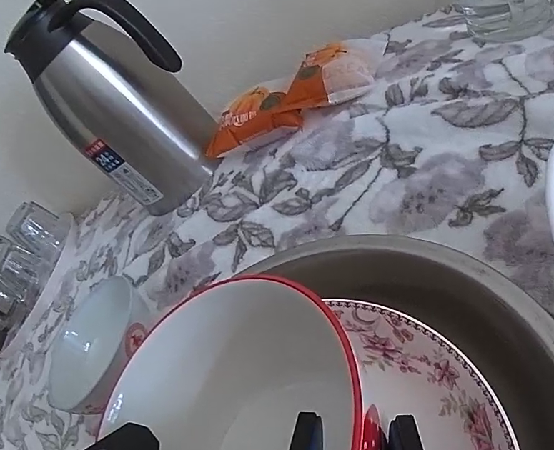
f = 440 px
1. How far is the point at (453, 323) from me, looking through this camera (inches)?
About 5.4 inches from the camera.
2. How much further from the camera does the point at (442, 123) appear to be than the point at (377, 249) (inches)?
Around 4.5 inches deeper.
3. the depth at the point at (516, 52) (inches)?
The point at (516, 52) sits about 11.7 inches away.
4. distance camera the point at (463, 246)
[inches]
Around 8.6 inches.
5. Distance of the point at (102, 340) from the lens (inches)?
About 13.4 inches from the camera.
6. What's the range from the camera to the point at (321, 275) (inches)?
Close to 7.6 inches.
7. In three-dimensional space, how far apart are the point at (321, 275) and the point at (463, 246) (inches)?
Roughly 3.3 inches in a straight line.
